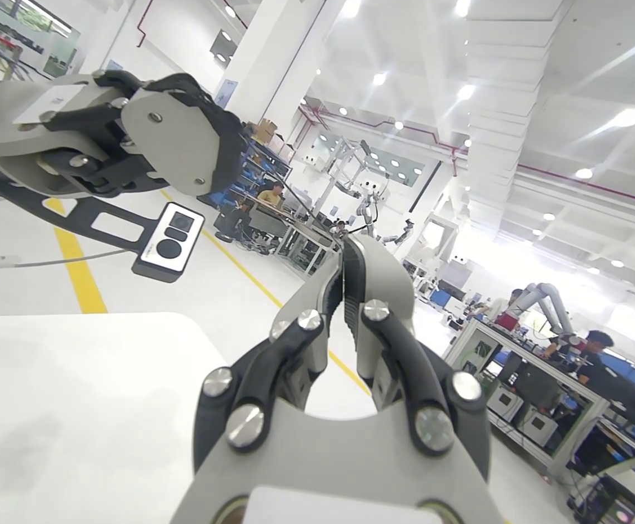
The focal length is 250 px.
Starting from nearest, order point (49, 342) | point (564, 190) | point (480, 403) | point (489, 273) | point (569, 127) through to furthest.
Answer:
1. point (480, 403)
2. point (49, 342)
3. point (569, 127)
4. point (564, 190)
5. point (489, 273)

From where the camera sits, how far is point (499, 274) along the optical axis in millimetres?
6605

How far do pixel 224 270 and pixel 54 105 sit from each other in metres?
2.754

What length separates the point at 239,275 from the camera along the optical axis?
2.847 metres

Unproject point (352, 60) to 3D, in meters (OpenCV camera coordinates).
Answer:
(0.888, -4.971, 5.811)

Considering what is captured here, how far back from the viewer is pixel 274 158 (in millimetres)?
5020

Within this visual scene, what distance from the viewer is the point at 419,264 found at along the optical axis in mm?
6940

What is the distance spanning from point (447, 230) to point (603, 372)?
5156 mm

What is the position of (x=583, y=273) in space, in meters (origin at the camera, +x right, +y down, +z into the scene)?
(6.920, 0.289, 5.781)

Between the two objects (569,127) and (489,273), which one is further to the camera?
(489,273)

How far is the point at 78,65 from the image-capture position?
20.767ft

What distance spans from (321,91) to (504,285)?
24.358 feet

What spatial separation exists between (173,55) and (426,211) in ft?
25.390

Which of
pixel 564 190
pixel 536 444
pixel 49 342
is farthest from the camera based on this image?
pixel 564 190

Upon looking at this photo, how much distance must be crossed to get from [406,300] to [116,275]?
7.045 ft

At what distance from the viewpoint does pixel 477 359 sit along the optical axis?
259.6 centimetres

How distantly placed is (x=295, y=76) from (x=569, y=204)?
22.555 feet

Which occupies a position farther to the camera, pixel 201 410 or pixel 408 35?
pixel 408 35

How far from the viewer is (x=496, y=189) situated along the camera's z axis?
5926 mm

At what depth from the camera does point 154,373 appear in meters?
0.438

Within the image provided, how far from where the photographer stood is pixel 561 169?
196.46 inches

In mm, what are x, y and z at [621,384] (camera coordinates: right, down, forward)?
(2866, 1156, 2095)

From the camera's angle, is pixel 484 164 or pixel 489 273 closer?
pixel 484 164
